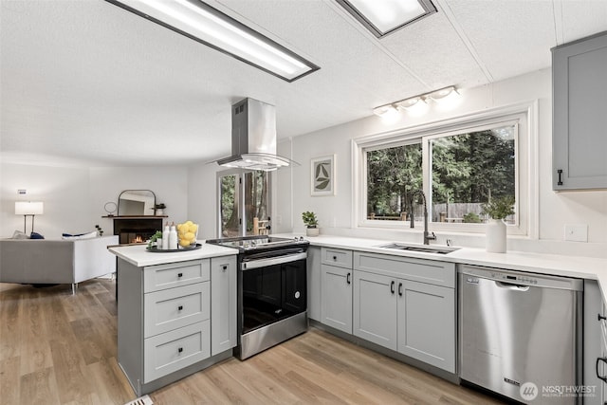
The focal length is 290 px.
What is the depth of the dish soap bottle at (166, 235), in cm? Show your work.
Edge pixels: (167, 221), (165, 250)
True size ≈ 21.7 cm
Size in pixels = √((167 − 165)² + (250 − 221)²) = 29 px
Distance from the camera = focal length × true size / size in pixels = 290 × 21.7 / 29 = 217.0 cm
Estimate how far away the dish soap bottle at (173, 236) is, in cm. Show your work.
Edge pixels: (173, 223), (173, 249)
True size ≈ 19.9 cm
Size in pixels = 249 − 223 = 26 px
Distance from the camera = focal length × true size / size in pixels = 290 × 19.9 / 26 = 222.0 cm
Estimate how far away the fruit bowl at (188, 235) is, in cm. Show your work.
Edge pixels: (187, 220), (187, 247)
True size ≈ 21.2 cm
Size in pixels = 247 − 220 = 27 px
Distance from the camera = focal length × true size / size in pixels = 290 × 21.2 / 27 = 227.7 cm
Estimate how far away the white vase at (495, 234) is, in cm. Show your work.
Edge pixels: (496, 219), (496, 253)
True size ≈ 25.8 cm
Size in pixels = 253 − 219 = 34 px
Distance from the camera = focal length × true size / size in pixels = 290 × 25.8 / 34 = 220.1 cm
